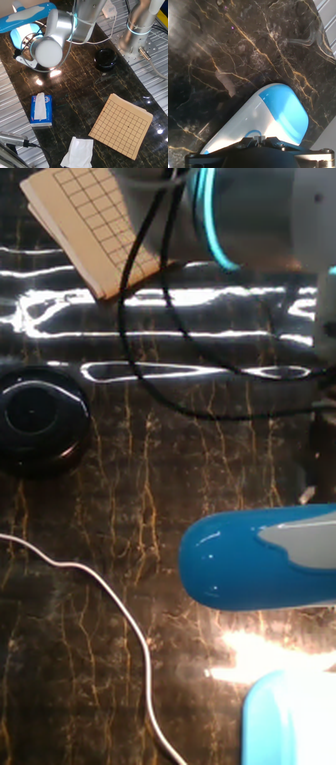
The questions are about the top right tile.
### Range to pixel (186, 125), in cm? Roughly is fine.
Depth: 24 cm.

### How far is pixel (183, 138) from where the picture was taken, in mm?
Close to 248 mm.

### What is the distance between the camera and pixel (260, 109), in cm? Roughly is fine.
Around 27 cm.

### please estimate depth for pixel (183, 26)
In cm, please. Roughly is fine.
Depth: 19 cm.

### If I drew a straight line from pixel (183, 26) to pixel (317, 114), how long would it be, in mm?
Approximately 314 mm.

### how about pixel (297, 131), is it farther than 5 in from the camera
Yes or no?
yes

